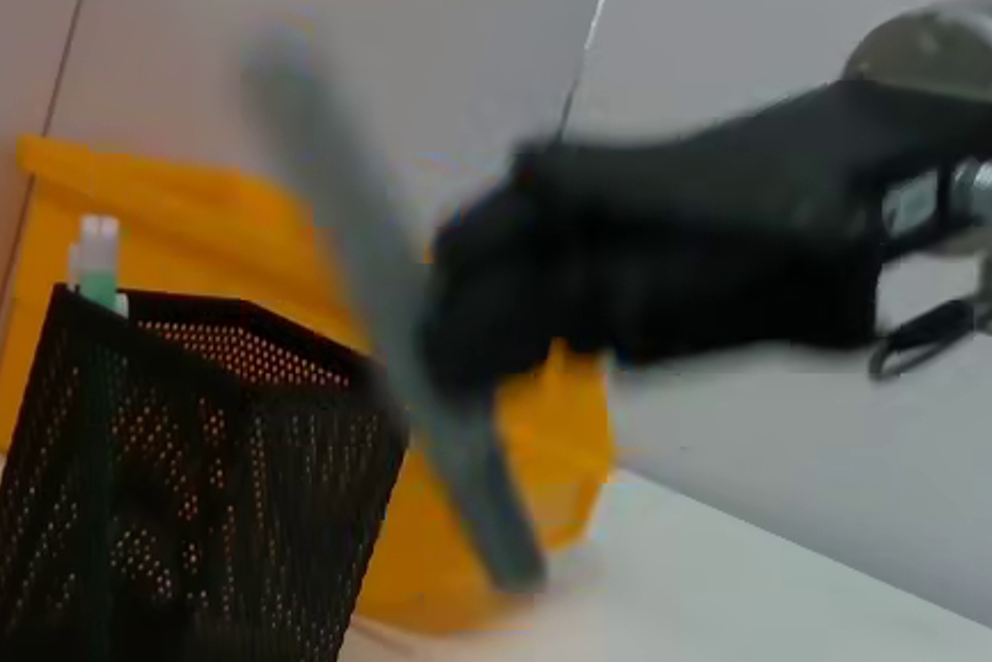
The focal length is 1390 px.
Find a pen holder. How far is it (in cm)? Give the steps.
Position in the image: (200, 473)
Opposite edges: (0, 488), (357, 597)
Span in pixels = √((357 − 0)² + (597 − 488)²) = 373 px
Actual span ≈ 9.8 cm
Depth = focal length × actual span / span in pixels = 1390 × 9.8 / 373 = 36.5 cm
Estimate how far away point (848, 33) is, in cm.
85.7
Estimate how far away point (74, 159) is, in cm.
51.8
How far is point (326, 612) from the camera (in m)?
0.40
